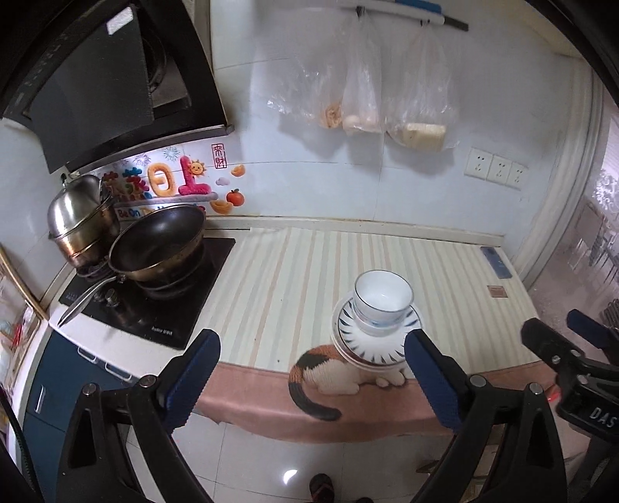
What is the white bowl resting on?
A stack of plates
From the camera's point of view, is the spot at pixel (400, 288) or the spot at pixel (469, 274) farther away?
spot at pixel (469, 274)
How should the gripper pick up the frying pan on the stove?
Grasp it by its long handle and keep it level while lifting.
Can you tell how far the spot at pixel (346, 151) is from the camera? [millimeters] Roughly is fine. Just the number.
587
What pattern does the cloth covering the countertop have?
Vertical stripes
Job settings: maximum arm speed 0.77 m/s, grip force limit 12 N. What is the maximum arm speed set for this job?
0.77 m/s
